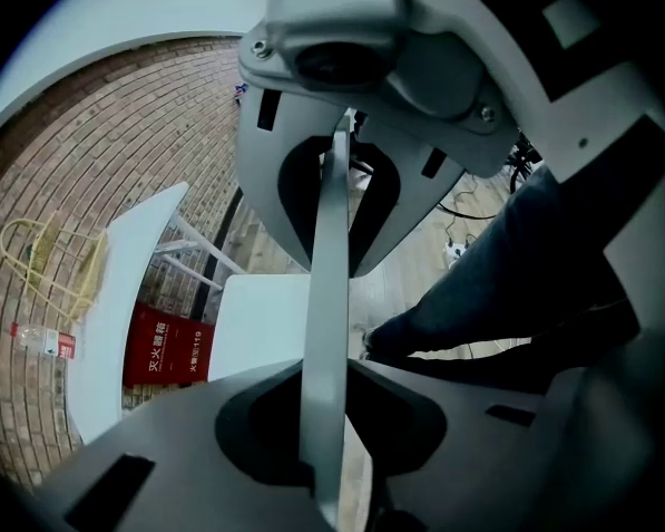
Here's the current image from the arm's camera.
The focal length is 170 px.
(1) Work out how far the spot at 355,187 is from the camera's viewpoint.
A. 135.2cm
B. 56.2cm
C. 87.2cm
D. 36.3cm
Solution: A
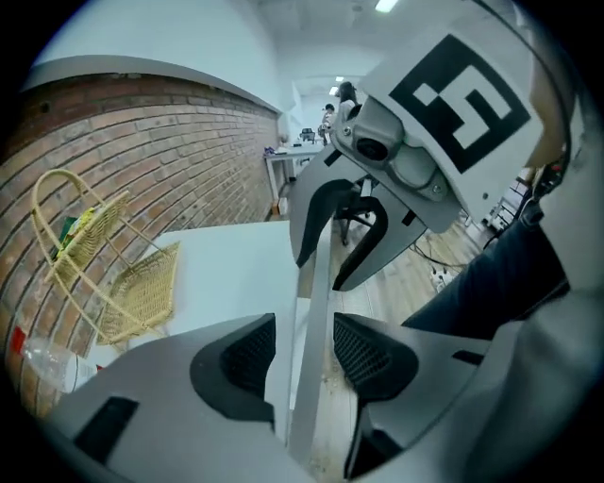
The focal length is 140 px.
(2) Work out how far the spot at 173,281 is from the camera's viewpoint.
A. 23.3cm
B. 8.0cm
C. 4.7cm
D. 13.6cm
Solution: A
